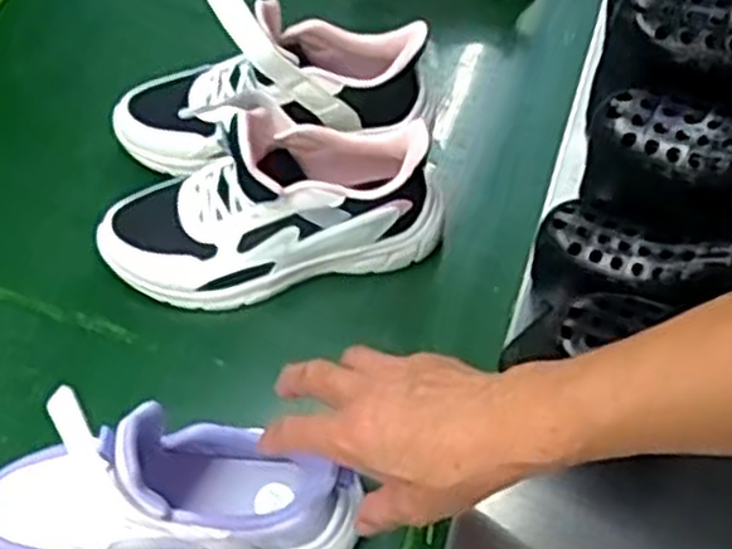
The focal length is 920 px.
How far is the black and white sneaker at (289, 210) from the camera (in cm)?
69.5
